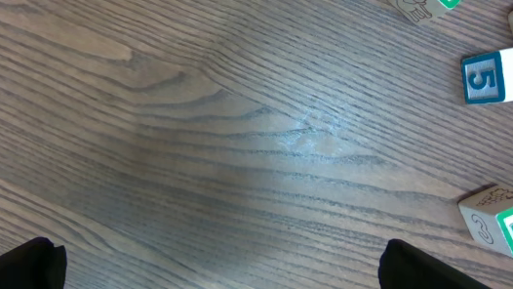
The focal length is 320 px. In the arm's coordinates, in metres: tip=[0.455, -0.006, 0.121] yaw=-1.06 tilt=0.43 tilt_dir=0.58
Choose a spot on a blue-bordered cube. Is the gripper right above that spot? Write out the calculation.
Blue-bordered cube: pixel (493, 69)
Going straight down, the gripper lands at: (215, 189)
Offset right in the picture ≈ 0.163 m
Offset up in the picture ≈ 0.077 m
Picture right, in the arm's axes = (cos(yaw), sin(yaw)) = (cos(-1.06), sin(-1.06)) = (0.489, -0.872)
Picture up, in the arm's axes = (-sin(yaw), cos(yaw)) = (0.872, 0.489)
Move = offset right × picture right + offset up × picture up = 0.163 × (0.489, -0.872) + 0.077 × (0.872, 0.489) = (0.147, -0.104) m
Goal = tip + move = (0.455, -0.006) + (0.147, -0.104) = (0.602, -0.110) m
Distance to move = √(0.147² + (-0.104)²) = 0.180 m
Lined up (within 0.02 m)? 0.180 ≥ 0.02, so no
